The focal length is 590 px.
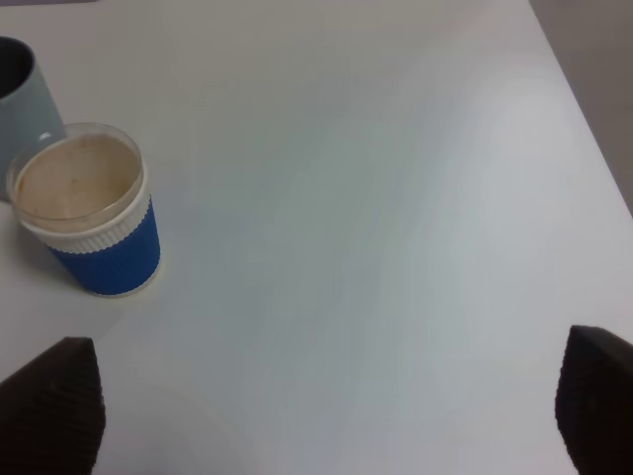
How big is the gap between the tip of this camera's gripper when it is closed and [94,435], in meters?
0.048

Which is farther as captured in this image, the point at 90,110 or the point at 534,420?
the point at 90,110

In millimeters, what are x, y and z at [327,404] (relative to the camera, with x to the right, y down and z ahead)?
(8, 98, 362)

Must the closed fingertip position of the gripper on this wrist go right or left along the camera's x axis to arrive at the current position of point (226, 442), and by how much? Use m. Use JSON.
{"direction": "left", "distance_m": 0.055}

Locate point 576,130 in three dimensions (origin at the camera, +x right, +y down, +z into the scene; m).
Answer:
(0.222, -0.094, 0.511)

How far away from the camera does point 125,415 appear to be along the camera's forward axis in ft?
1.170

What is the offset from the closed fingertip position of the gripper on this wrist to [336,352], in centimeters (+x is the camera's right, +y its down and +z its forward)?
(1.0, 4.1, 26.2)

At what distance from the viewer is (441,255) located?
430 mm

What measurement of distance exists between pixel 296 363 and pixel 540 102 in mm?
330

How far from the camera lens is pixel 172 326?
39.3cm

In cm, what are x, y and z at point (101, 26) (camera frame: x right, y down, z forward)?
(-20.9, -21.2, 59.3)

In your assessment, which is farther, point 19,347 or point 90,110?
point 90,110

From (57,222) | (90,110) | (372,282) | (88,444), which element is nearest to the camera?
(88,444)

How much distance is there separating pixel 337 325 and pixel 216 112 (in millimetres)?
232

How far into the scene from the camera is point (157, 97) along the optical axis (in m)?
0.530

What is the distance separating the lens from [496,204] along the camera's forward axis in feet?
1.508

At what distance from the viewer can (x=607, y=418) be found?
4.06 inches

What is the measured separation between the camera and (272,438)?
349 mm

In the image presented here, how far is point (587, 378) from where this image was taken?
0.358 feet

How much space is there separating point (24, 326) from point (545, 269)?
1.166 feet

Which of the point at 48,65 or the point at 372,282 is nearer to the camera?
the point at 372,282

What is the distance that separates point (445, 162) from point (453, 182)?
22mm

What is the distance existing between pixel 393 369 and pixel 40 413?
0.300m

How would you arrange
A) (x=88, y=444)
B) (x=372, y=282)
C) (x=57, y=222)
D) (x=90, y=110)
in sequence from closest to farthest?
1. (x=88, y=444)
2. (x=57, y=222)
3. (x=372, y=282)
4. (x=90, y=110)

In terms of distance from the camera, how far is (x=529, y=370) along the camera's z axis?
37.7 centimetres

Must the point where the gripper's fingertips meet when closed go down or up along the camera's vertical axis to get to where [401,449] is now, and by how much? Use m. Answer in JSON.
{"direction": "down", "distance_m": 0.089}

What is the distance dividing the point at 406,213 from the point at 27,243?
0.912 ft
